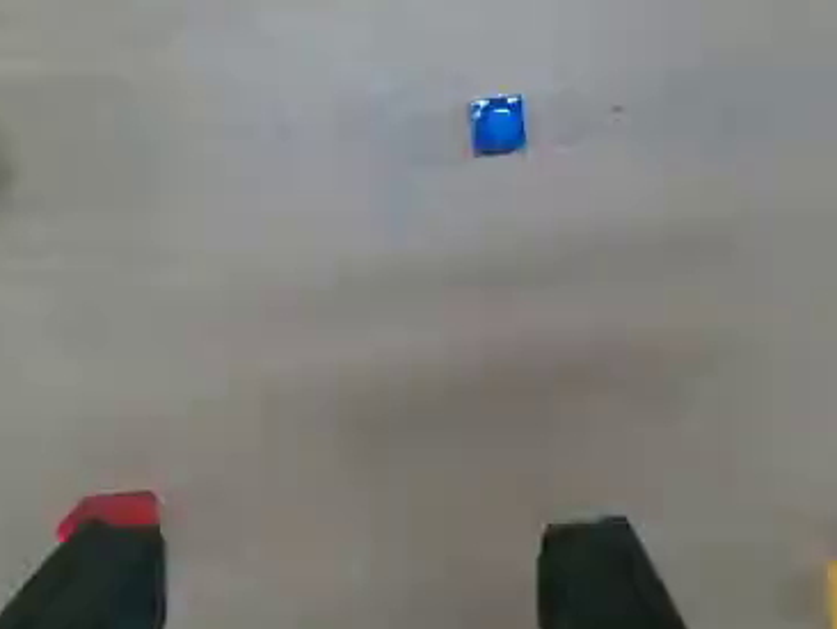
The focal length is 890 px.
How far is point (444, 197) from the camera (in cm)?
57.5
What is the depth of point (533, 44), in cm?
56.2
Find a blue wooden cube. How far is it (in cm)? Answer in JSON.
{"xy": [495, 117], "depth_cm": 53.0}
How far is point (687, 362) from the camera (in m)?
0.589
